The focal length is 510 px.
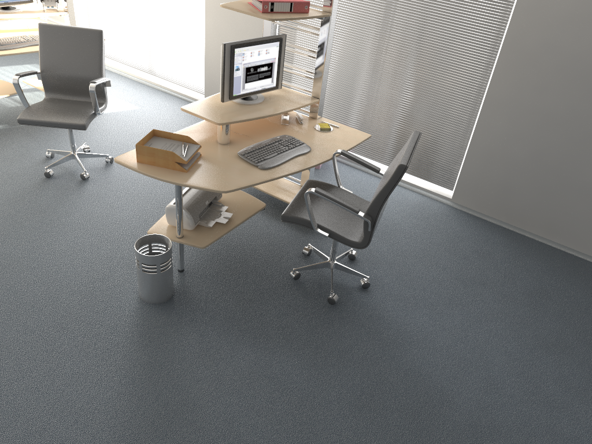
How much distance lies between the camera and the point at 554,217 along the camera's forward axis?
3.95 metres

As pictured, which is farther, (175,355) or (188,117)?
(188,117)

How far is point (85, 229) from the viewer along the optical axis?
11.8 feet

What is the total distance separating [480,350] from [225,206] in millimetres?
1846

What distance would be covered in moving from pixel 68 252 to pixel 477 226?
121 inches

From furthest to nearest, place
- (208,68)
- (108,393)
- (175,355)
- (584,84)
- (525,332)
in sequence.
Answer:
(208,68), (584,84), (525,332), (175,355), (108,393)

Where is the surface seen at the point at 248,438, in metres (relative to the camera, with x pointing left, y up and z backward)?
(0.22, -1.02, -2.42)

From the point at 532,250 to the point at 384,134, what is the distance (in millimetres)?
1554

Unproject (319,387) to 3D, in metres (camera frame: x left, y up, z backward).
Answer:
(-0.13, -0.87, -2.70)

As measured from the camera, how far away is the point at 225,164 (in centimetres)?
306

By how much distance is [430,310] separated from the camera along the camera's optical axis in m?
3.28

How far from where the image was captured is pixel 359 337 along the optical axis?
3.03m

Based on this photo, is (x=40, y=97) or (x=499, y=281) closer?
(x=499, y=281)

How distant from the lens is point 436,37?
394 centimetres

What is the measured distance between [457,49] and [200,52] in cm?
267

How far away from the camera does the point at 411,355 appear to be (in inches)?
116

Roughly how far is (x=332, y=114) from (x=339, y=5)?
942mm

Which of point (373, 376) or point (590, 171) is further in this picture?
point (590, 171)

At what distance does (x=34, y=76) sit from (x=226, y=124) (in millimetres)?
3732

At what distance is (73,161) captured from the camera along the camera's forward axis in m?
4.33

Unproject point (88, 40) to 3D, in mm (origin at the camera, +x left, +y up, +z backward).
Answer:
(1600, 1399, -3957)

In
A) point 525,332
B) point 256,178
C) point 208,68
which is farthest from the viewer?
point 208,68

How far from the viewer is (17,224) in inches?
140
